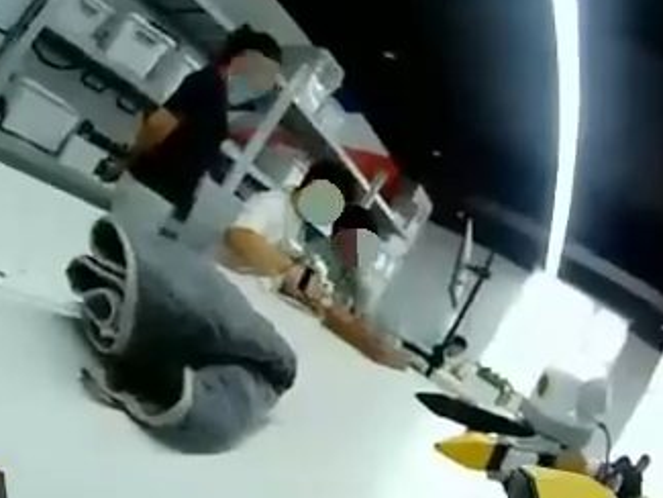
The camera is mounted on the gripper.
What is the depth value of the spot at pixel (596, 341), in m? 5.03 m from the camera.
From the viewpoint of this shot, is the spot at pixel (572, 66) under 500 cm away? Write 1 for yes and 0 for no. 1
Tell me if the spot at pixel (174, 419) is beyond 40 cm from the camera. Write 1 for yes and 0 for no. 0
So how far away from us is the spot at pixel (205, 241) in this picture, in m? About 1.76 m from the camera.
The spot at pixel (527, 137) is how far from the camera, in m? It's 3.66 m away.
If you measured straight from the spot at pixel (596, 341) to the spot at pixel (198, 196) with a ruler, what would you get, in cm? 555 cm or so.
